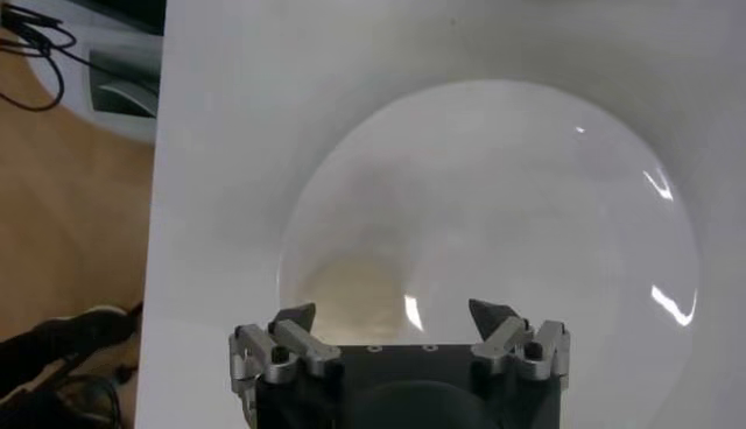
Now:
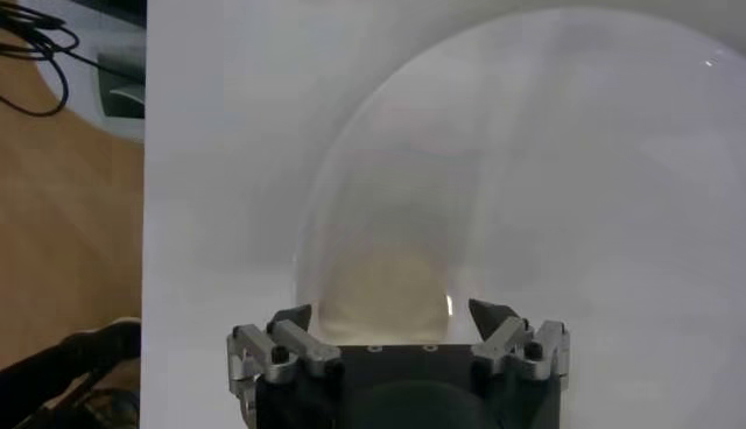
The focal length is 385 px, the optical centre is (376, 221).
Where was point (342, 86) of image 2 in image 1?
[322, 124]
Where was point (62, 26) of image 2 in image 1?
[58, 25]
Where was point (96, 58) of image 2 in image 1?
[88, 56]
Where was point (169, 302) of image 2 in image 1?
[169, 294]
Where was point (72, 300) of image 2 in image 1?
[48, 287]
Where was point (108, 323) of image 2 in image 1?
[84, 311]
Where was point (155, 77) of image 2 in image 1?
[166, 105]
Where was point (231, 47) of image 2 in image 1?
[232, 85]
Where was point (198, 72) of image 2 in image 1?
[203, 104]
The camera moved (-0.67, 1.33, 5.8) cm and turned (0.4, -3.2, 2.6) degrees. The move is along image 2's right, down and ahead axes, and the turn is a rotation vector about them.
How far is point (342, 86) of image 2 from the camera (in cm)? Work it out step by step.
In image 1: (322, 124)
Lens distortion: small
Corrected for the turn = (322, 124) rotated by (-0.4, 3.2, -2.6) degrees = (340, 130)
Disparity in y = 130 - 86 = 44 px
Pixels from centre = 130 - 221 = -91 px
Depth = (focal length * move down - pixels from centre * move ahead) / disparity = (385 * 1.33 - (-91) * 5.8) / 44 = (512.05 - (-527.8)) / 44 = 1039.85 / 44 = 23.6 cm
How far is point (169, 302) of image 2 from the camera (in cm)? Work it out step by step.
In image 1: (169, 294)
Lens distortion: small
Corrected for the turn = (169, 294) rotated by (-0.4, 3.2, -2.6) degrees = (199, 303)
Disparity in x = 199 - 169 = 30 px
Pixels from centre = 199 - 376 = -177 px
Depth = (focal length * move right - pixels from centre * move ahead) / disparity = (385 * (-0.67) - (-177) * 5.8) / 30 = (-257.95 - (-1026.6)) / 30 = 768.65 / 30 = 25.6 cm
